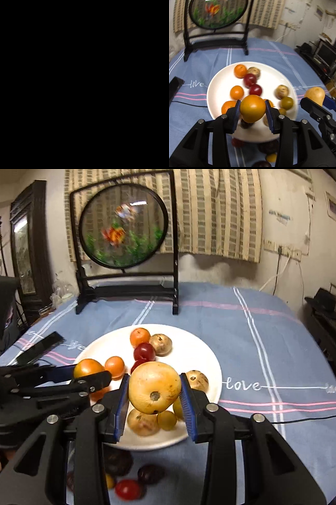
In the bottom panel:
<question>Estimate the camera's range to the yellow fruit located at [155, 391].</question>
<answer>9.8 centimetres</answer>
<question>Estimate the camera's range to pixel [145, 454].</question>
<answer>16.4 centimetres</answer>
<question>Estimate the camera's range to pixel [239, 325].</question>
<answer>38.4 centimetres</answer>
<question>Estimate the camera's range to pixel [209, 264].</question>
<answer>99.5 centimetres</answer>
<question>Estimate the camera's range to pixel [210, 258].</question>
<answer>96.6 centimetres</answer>
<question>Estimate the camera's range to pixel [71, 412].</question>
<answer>8.0 centimetres</answer>
